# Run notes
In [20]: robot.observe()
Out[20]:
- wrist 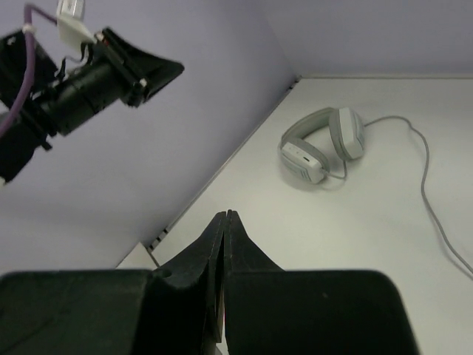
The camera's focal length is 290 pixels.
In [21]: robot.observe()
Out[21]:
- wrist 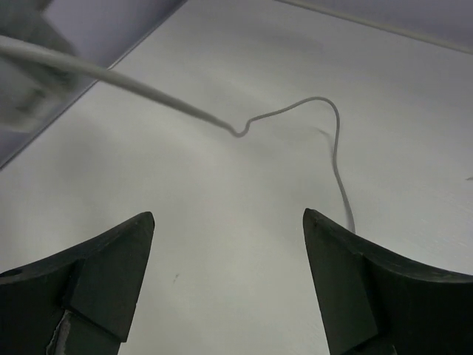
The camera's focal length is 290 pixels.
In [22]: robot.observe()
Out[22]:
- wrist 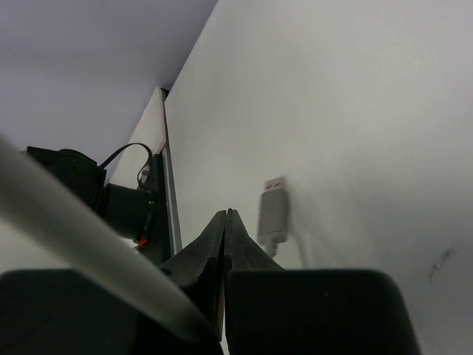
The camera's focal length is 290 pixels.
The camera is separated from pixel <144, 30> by 481 mm.
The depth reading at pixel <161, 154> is 426 mm.
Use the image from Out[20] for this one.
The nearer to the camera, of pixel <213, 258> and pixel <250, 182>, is pixel <213, 258>.
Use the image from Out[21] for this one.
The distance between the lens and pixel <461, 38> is 431 mm.
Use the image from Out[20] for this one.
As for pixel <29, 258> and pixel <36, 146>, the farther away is pixel <29, 258>.
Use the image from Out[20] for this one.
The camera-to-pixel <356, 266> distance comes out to 463 mm.
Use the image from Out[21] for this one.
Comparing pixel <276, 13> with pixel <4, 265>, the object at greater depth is pixel <276, 13>.
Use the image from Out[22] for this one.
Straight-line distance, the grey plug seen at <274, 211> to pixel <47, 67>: 509 mm.
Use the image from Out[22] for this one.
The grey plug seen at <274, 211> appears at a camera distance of 183 mm.
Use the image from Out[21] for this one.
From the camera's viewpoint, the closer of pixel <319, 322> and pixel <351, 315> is pixel <351, 315>.
